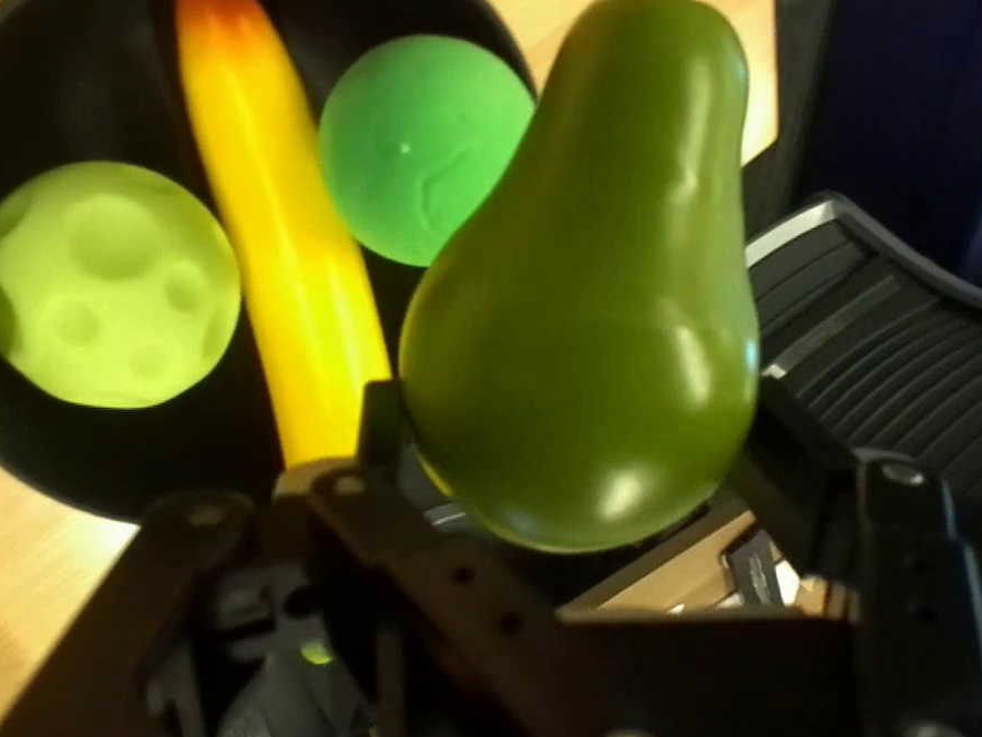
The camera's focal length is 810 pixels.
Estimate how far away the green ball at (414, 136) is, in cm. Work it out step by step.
Physical size ~ 5.9 cm
Edges: (345, 223), (484, 49)
Apparent size = sqrt((484 - 345)**2 + (223 - 49)**2) = 223 px
Depth = focal length * physical size / apparent size = 810 * 5.9 / 223 = 21.4 cm
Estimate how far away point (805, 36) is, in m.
1.559
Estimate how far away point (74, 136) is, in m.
0.224
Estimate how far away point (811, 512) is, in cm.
12.8
